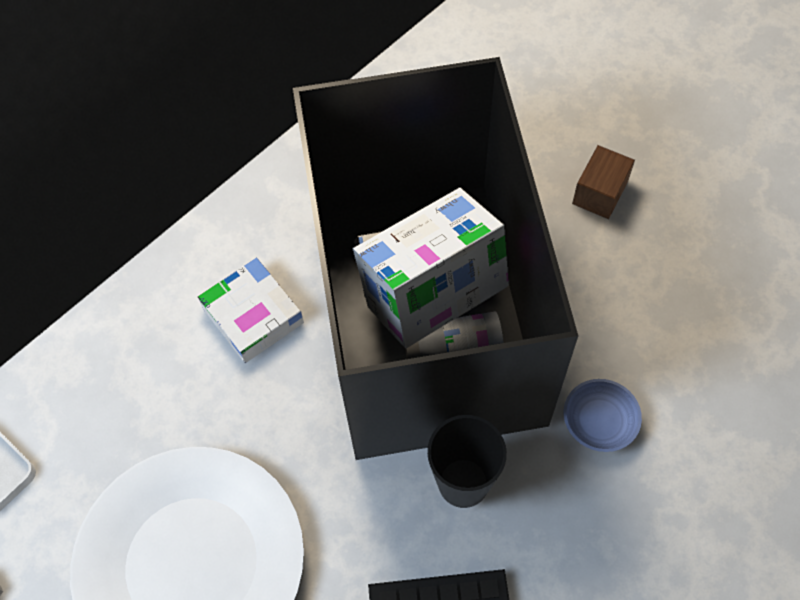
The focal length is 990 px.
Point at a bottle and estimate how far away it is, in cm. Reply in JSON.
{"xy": [459, 336], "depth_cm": 100.8}
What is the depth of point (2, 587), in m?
0.95
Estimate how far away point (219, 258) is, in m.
1.11
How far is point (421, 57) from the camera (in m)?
1.23
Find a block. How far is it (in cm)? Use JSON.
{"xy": [603, 181], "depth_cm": 109.0}
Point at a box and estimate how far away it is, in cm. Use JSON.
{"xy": [433, 266], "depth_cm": 85.3}
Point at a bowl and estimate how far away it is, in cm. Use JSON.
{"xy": [602, 415], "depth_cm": 101.0}
